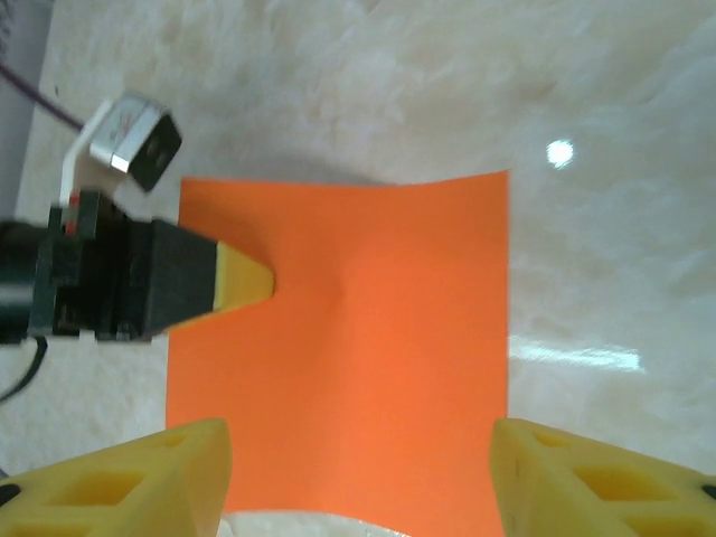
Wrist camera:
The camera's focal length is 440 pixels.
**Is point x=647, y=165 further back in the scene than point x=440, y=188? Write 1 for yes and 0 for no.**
0

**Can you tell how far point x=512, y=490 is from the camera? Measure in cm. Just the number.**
8.1

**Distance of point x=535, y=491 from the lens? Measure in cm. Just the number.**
7.1

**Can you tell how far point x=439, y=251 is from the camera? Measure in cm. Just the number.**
23.7

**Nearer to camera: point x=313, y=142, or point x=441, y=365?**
point x=441, y=365

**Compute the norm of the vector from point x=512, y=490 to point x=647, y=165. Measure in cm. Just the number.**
16.9

